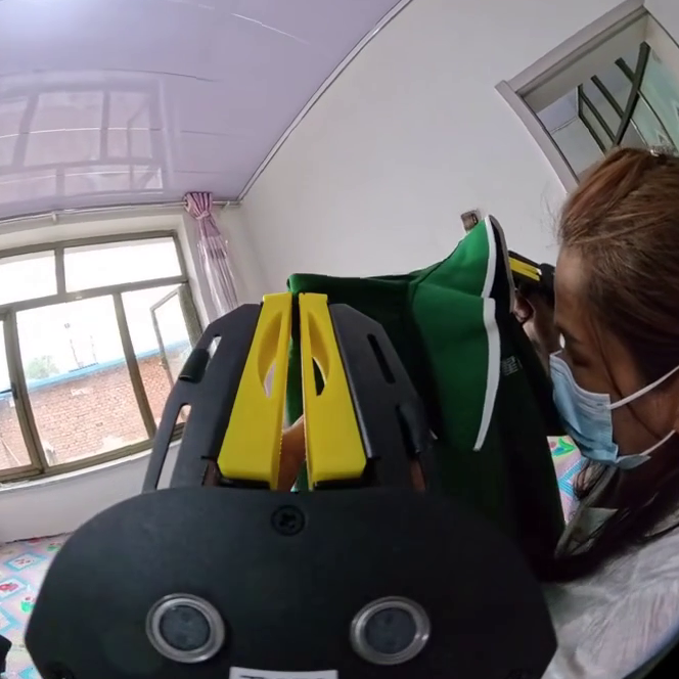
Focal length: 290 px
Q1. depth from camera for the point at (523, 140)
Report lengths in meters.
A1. Close to 1.16 meters.

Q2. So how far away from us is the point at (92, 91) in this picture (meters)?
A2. Its depth is about 0.89 meters.

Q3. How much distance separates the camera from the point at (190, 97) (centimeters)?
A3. The depth is 137 centimeters.

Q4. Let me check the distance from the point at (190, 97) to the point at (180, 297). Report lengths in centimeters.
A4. ~177 centimeters

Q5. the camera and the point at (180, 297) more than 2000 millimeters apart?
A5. yes

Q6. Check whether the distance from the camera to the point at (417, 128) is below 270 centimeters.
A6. yes

